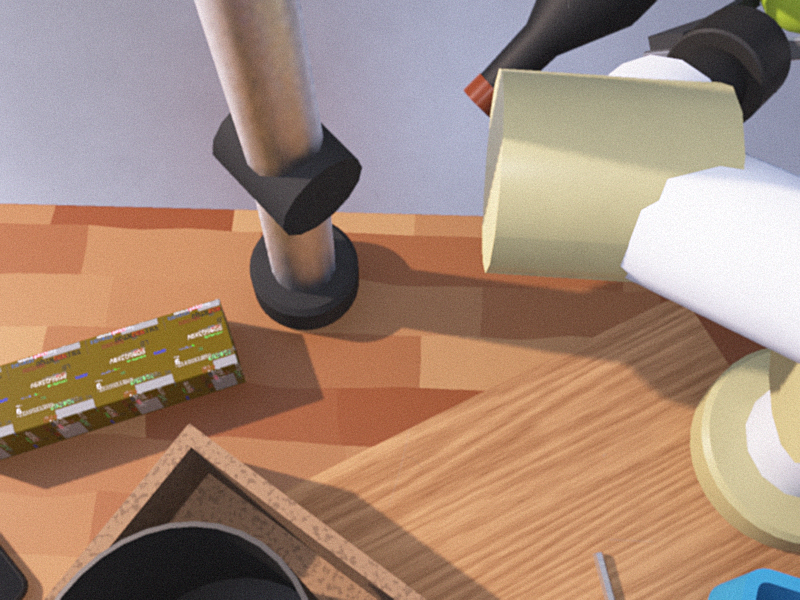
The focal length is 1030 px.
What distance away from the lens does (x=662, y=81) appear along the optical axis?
1.659 ft

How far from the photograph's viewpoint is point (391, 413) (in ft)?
2.365

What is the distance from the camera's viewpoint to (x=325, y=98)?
1518 millimetres

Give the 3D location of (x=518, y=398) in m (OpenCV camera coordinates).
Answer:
(0.083, 0.069, 0.725)

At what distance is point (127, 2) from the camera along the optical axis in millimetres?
1575

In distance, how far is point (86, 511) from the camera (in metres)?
0.691

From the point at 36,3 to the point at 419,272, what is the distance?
3.534 feet

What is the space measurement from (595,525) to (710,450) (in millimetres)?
91

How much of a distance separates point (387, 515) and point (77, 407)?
216 millimetres

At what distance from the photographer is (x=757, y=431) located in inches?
26.10

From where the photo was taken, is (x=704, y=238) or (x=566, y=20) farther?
(x=566, y=20)

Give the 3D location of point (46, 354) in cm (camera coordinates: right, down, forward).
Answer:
(-23.5, 3.6, 68.7)

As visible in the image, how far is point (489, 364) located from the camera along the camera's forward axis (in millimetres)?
736

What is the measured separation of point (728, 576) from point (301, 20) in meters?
0.459

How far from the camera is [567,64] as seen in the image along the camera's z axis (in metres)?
1.549

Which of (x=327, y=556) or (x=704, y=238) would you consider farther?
(x=327, y=556)

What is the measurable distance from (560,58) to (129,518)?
113.3 centimetres

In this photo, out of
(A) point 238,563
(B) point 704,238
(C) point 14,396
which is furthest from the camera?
(C) point 14,396

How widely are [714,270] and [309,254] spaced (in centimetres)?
27.7

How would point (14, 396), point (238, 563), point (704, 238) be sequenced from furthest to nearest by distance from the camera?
point (14, 396)
point (238, 563)
point (704, 238)

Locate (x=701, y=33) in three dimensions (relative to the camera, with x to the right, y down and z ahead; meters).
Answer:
(0.175, -0.155, 0.600)

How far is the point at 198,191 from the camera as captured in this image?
1.456 m

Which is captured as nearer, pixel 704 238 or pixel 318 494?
pixel 704 238
